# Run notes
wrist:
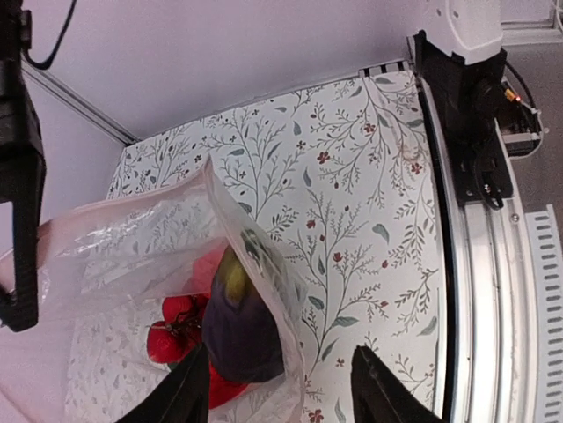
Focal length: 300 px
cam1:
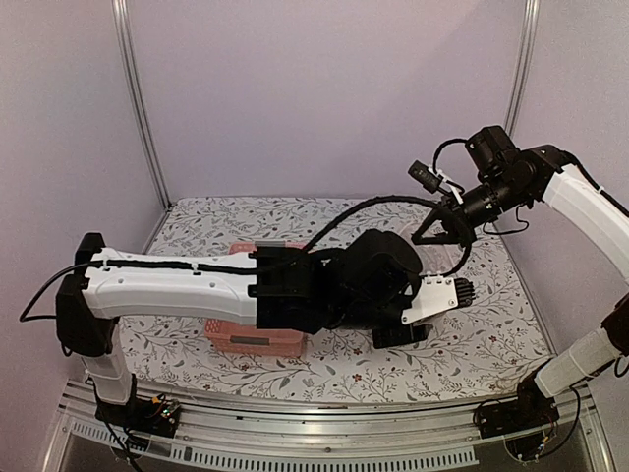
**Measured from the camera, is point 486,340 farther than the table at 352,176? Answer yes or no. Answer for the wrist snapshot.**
No

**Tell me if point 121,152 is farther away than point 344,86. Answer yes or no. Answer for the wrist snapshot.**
Yes

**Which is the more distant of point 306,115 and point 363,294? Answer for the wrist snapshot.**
Point 306,115

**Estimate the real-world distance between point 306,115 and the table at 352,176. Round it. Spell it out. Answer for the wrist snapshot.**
Fourteen centimetres

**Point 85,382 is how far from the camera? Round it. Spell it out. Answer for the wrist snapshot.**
Forty-six centimetres

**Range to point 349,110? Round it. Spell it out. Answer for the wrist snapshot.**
Forty-two centimetres

